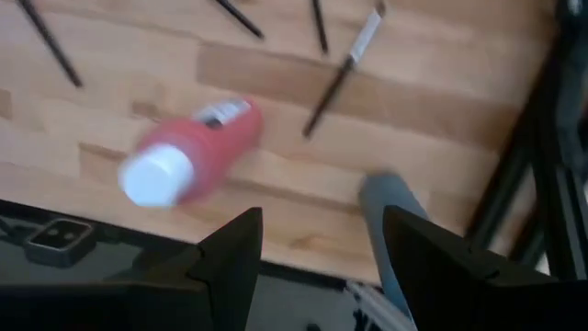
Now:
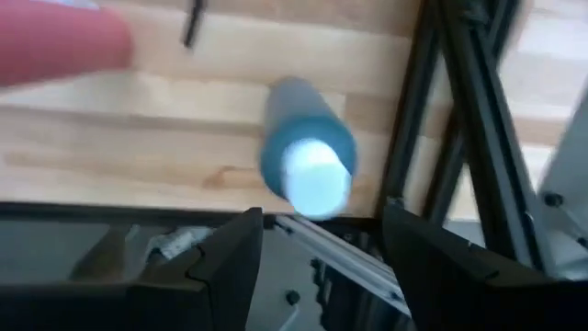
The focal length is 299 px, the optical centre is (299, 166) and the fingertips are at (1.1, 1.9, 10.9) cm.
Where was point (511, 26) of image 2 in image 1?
out of view
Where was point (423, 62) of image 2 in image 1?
[512, 175]
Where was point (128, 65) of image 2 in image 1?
[257, 144]
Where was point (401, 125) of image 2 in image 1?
[479, 224]
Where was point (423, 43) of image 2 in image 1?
[513, 160]
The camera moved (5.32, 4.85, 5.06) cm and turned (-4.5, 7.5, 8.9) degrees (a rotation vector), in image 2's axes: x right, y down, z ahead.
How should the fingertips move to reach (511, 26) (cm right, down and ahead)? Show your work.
In image 1: out of view, so can't triangulate
Depth by eye ≈ 25.4 cm
Right of the camera ≈ 18.2 cm
Down from the camera ≈ -12.1 cm
From the fingertips = (right, down, depth) − fingertips = (18.2, -12.1, 25.4) − (1.1, 1.9, 10.9) = (17.1, -14.0, 14.5) cm
Between the fingers? no
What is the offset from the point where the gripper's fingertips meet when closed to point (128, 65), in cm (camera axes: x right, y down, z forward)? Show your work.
In image 1: (257, 144)
Lens distortion: small
With the camera's turn undone = (257, 144) rotated by (4.5, -7.5, -8.9) degrees = (211, 129)
Parallax in x = 211 − 128 = 83 px
Pixels from centre = 211 − 299 = -88 px
Depth = (focal length × move right − pixels from centre × move ahead) / parallax = (299 × 5.32 − (-88) × 5.06) / 83 = (1590.68 − (-445.28)) / 83 = 2035.96 / 83 = 24.5 cm
Right of the camera ≈ -14.2 cm
Down from the camera ≈ -8.4 cm
From the fingertips = (right, down, depth) − fingertips = (-14.2, -8.4, 24.5) − (1.1, 1.9, 10.9) = (-15.3, -10.3, 13.6) cm
Between the fingers? no
